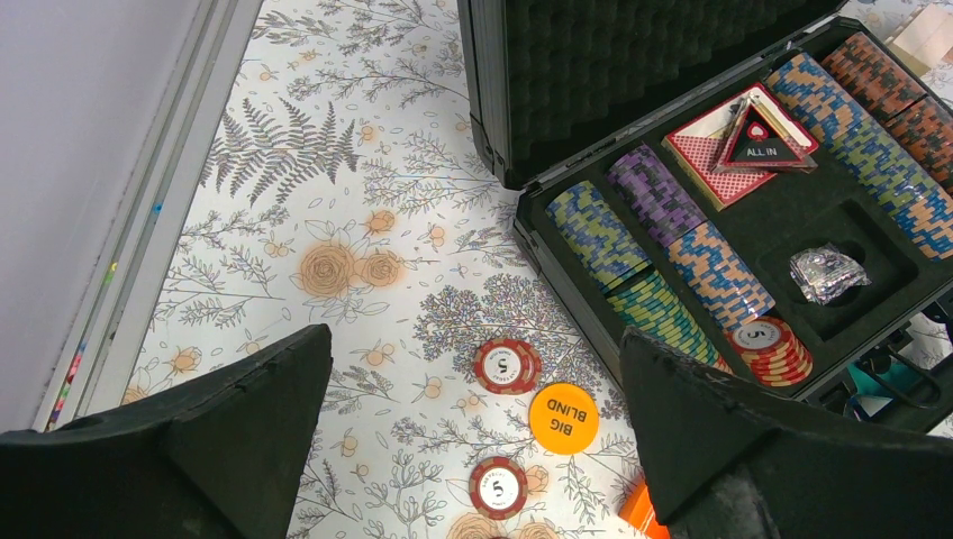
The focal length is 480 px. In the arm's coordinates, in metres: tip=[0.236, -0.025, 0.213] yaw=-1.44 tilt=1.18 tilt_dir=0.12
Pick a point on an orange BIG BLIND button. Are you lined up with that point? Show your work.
Orange BIG BLIND button: pixel (564, 412)
Going straight down, the gripper lands at: (465, 389)
Gap right in the picture: about 0.069 m
Gap up in the picture: about -0.016 m
Picture right, in the arm's axes = (cos(yaw), sin(yaw)) = (cos(-1.44), sin(-1.44)) = (0.130, -0.991)
Picture up, in the arm's axes = (-sin(yaw), cos(yaw)) = (0.991, 0.130)
Move = gap right * picture right + gap up * picture up = 0.069 * (0.130, -0.991) + (-0.016) * (0.991, 0.130) = (-0.007, -0.070) m
Target = tip + move = (0.236, -0.025) + (-0.007, -0.070) = (0.229, -0.095) m
Length of the move = sqrt((-0.007)^2 + (-0.070)^2) = 0.070 m
Lined up (within 0.02 m)? 0.070 >= 0.02, so no
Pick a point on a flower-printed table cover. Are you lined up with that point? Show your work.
Flower-printed table cover: pixel (345, 233)
Going straight down, the gripper lands at: (465, 389)
Gap right in the picture: about -0.095 m
Gap up in the picture: about 0.118 m
Picture right, in the arm's axes = (cos(yaw), sin(yaw)) = (cos(-1.44), sin(-1.44)) = (0.130, -0.991)
Picture up, in the arm's axes = (-sin(yaw), cos(yaw)) = (0.991, 0.130)
Move = gap right * picture right + gap up * picture up = -0.095 * (0.130, -0.991) + 0.118 * (0.991, 0.130) = (0.105, 0.109) m
Target = tip + move = (0.236, -0.025) + (0.105, 0.109) = (0.341, 0.084) m
Length of the move = sqrt(0.105^2 + 0.109^2) = 0.151 m
Lined up (within 0.02 m)? 0.151 >= 0.02, so no
